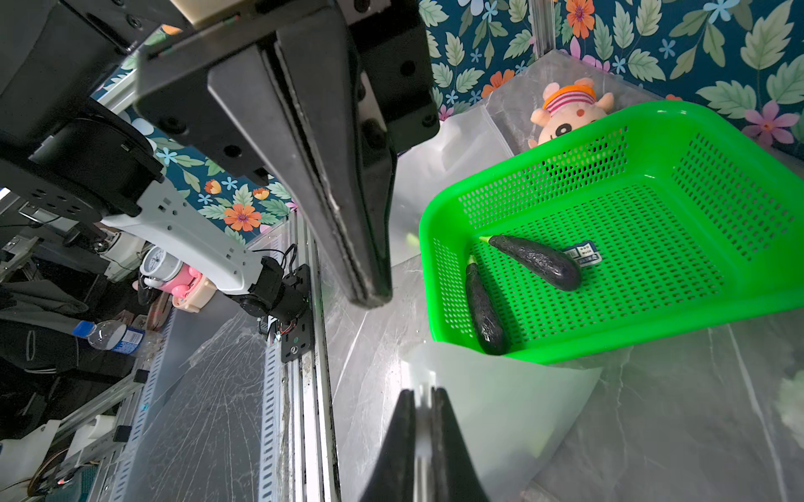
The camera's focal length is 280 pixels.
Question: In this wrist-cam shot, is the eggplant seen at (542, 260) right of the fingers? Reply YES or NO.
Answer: YES

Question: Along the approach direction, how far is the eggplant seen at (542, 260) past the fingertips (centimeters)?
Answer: about 27.9 cm

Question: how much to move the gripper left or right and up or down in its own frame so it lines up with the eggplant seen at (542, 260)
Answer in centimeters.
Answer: 17.3 cm to the right and 10.4 cm down

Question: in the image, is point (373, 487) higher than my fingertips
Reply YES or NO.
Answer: NO

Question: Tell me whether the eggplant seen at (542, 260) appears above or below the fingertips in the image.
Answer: above

